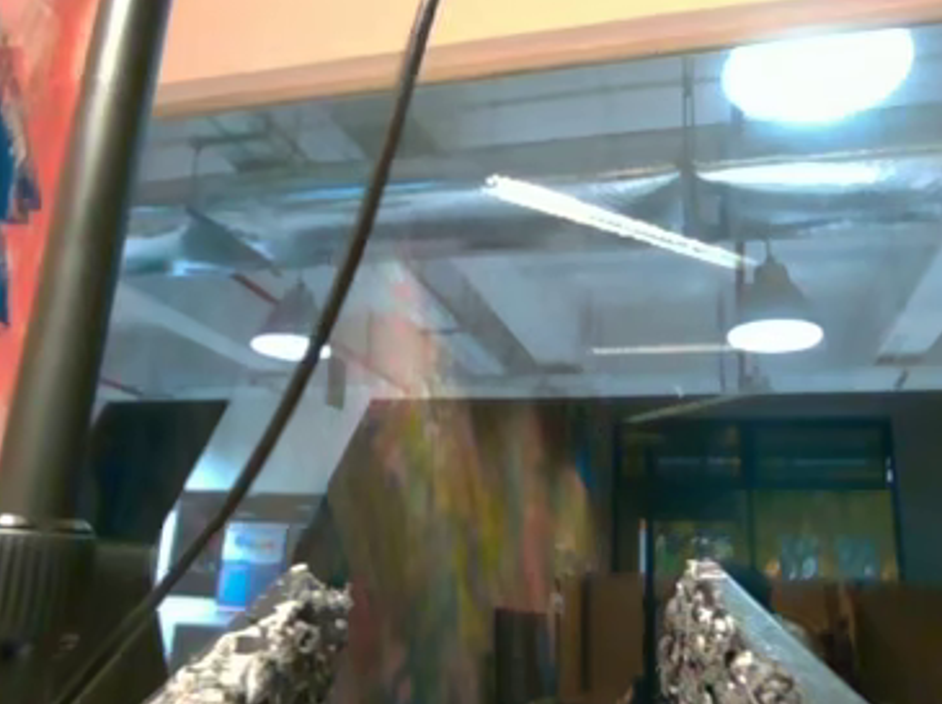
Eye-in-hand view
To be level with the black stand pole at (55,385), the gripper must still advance 4 inches.
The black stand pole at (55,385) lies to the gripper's left.
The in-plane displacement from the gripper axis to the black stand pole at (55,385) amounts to 4 inches to the left and 1 inch down.
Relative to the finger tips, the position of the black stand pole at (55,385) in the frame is higher.
